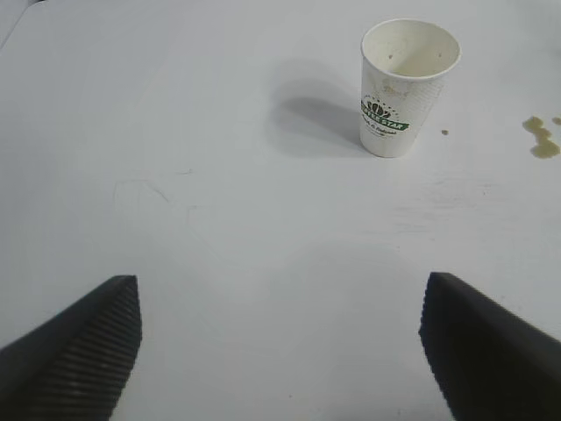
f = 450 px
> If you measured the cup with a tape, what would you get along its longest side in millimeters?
Roughly 127 millimeters.
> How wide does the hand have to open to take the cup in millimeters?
It's about 74 millimeters across.
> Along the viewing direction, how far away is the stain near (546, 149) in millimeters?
Approximately 488 millimeters.
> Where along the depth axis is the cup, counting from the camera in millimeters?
About 436 millimeters from the camera.
